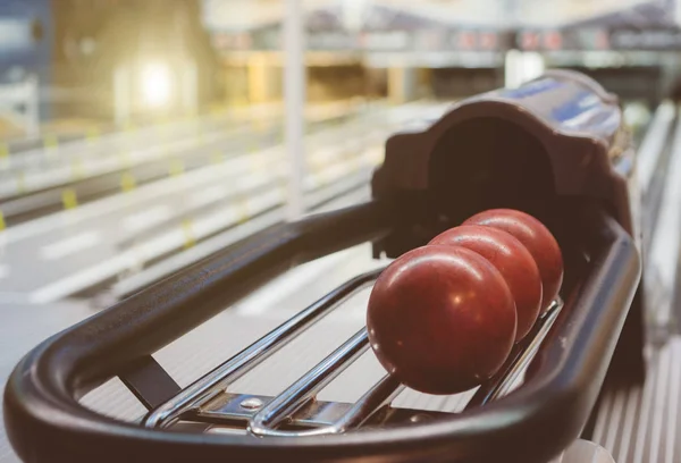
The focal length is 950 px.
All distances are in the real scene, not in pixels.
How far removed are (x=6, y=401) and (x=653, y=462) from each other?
1566 millimetres

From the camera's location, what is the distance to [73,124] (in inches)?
446

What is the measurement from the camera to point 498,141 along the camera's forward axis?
2.78 m

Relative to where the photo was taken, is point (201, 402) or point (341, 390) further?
point (341, 390)

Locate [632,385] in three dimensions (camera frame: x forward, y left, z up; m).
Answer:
(2.71, -0.83, -0.44)

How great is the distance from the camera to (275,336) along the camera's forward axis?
1.89 m

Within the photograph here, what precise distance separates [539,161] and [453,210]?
11.1 inches

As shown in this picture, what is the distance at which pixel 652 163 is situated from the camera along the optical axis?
840 cm

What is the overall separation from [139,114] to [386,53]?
5.07 meters

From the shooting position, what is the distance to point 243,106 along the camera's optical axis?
13609 mm

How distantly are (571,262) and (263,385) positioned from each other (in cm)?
91

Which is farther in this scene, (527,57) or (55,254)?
(527,57)

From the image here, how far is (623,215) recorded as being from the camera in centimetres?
238

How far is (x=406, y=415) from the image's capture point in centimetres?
158

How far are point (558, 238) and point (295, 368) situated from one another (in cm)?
86

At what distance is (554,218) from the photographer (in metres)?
2.56

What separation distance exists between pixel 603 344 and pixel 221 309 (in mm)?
737

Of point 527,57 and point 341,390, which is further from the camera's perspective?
point 527,57

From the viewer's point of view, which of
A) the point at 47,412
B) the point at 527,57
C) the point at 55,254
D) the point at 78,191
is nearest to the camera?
the point at 47,412

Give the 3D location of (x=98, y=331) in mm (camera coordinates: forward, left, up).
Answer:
(1522, 387, -160)

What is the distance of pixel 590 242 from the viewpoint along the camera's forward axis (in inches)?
85.7

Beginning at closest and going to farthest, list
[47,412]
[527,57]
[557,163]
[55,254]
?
[47,412]
[557,163]
[55,254]
[527,57]

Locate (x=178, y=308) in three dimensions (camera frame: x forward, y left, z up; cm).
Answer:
(169, 29, -14)
